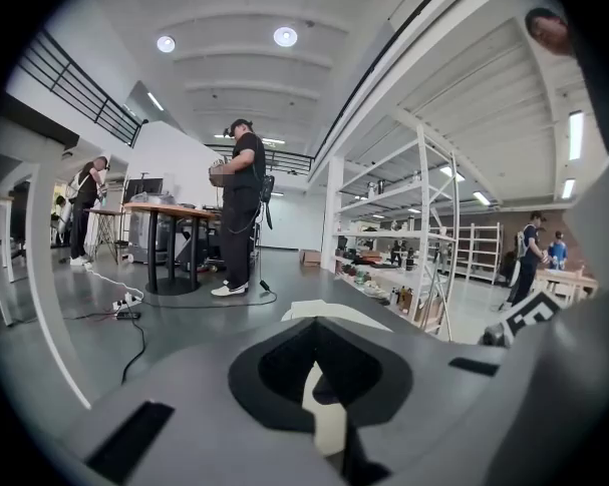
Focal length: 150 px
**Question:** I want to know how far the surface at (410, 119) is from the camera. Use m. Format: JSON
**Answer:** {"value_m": 1.55}

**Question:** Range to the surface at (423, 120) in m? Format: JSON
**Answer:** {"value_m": 1.55}

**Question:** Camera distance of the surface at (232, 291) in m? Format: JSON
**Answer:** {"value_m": 1.28}

